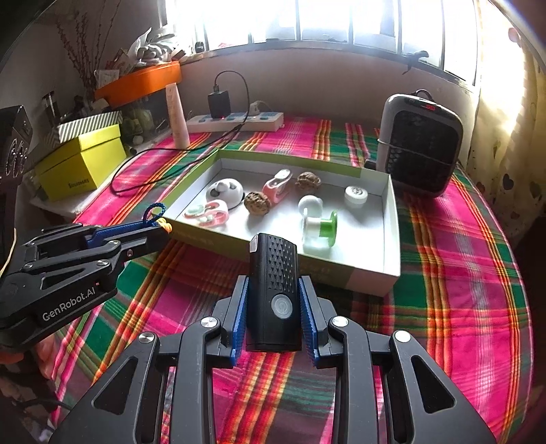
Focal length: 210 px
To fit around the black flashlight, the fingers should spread 0.027 metres.
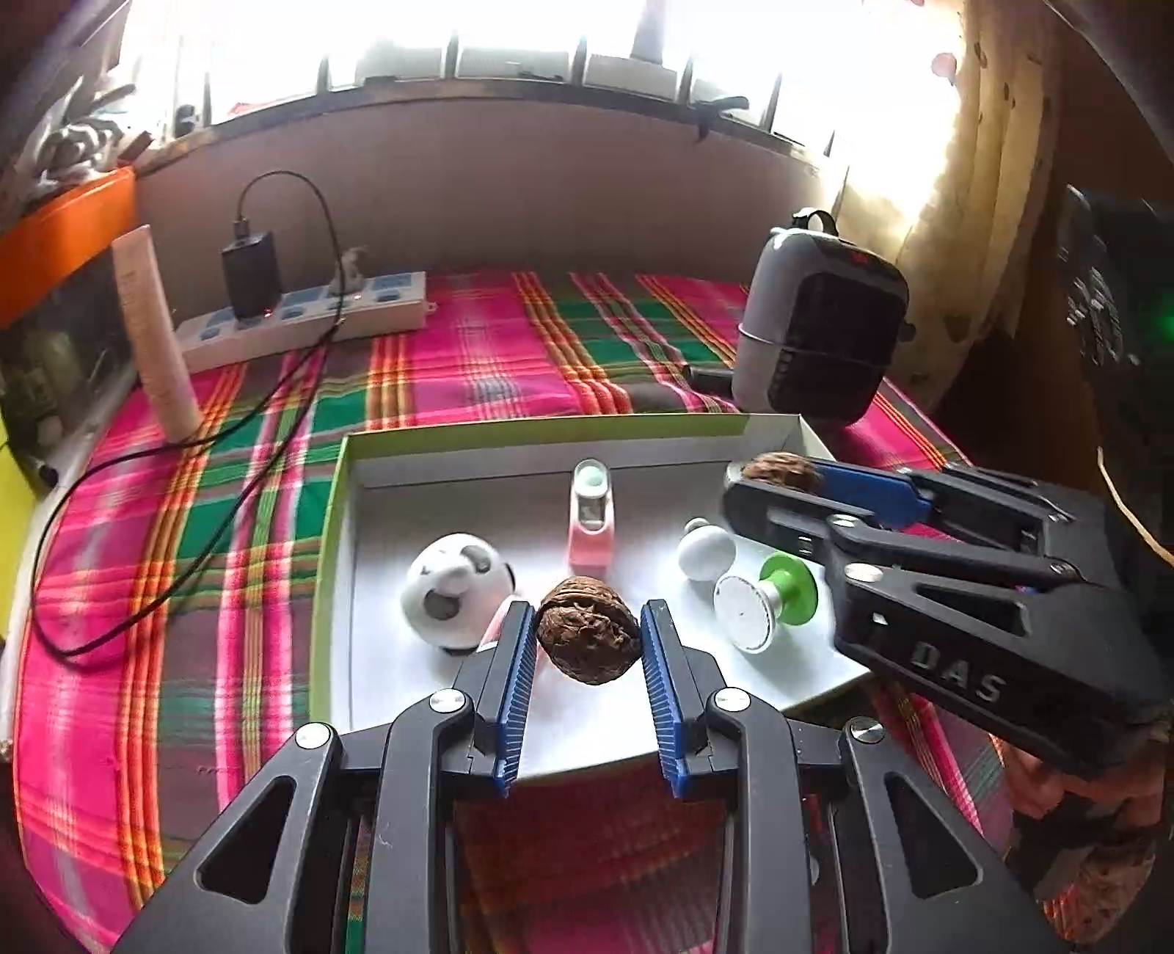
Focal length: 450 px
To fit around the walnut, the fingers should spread 0.024 metres.
